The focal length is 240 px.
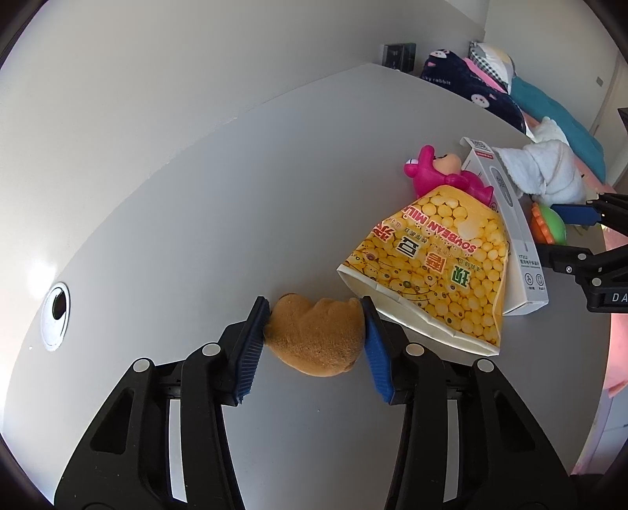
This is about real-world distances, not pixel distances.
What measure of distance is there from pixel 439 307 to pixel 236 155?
19.3 cm

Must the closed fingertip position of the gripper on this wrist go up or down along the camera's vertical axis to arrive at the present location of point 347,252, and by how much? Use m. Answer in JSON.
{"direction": "up", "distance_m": 0.033}

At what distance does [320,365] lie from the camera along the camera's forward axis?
88 mm

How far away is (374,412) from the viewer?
0.098m

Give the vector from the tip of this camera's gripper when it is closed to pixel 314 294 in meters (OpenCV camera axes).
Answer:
(0.000, -0.010, 0.001)

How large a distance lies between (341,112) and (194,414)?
0.275m

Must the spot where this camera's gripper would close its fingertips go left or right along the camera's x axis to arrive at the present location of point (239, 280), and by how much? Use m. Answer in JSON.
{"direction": "left", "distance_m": 0.044}

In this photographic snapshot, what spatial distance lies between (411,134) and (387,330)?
0.207m

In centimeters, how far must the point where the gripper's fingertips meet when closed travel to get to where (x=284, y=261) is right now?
3.5

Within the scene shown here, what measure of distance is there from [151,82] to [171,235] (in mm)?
136

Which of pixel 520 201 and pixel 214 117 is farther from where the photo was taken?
pixel 214 117

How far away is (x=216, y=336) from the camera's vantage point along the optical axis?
4.64 inches

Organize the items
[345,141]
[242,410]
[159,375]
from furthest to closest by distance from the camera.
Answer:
[345,141]
[242,410]
[159,375]

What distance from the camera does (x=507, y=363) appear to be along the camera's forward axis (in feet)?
0.339

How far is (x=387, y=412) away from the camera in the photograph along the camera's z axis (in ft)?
0.319

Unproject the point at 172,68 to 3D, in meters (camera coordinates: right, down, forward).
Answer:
(-0.123, -0.157, 0.137)

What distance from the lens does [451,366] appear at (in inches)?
2.75

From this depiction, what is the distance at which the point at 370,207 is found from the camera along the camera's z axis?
16.3 cm

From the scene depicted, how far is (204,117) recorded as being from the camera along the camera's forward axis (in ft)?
0.653

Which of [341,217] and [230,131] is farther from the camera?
[230,131]

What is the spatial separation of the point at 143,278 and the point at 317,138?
18.4 centimetres

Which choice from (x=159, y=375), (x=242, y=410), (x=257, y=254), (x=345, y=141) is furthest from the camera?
(x=345, y=141)

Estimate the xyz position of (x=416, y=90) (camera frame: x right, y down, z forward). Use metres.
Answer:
(0.154, -0.243, 0.287)

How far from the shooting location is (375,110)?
0.239 metres

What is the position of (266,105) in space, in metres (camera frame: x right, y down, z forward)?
(-0.057, -0.169, 0.244)
